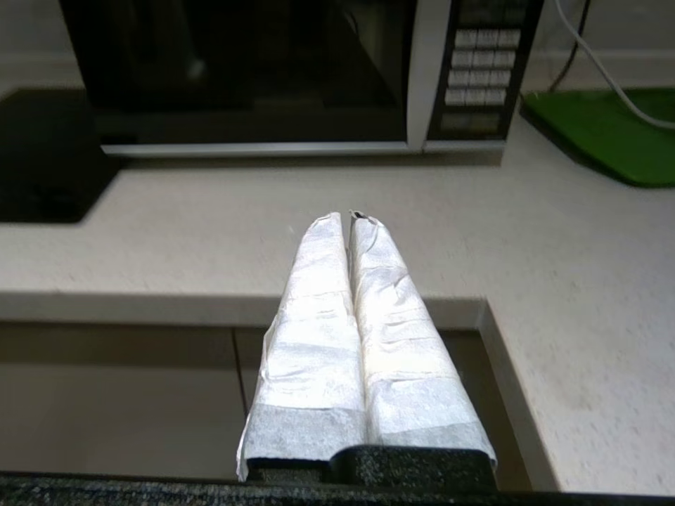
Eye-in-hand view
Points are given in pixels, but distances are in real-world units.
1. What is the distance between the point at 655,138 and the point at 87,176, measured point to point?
705 mm.
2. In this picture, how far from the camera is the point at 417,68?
474 mm.
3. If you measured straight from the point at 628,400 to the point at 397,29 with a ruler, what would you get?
380 mm.
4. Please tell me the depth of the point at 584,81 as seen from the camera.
786 mm.
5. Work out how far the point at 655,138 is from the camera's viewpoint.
596 mm.
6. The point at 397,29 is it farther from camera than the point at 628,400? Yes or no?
Yes.
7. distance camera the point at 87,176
528 mm.
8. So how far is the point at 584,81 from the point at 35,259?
846 mm.
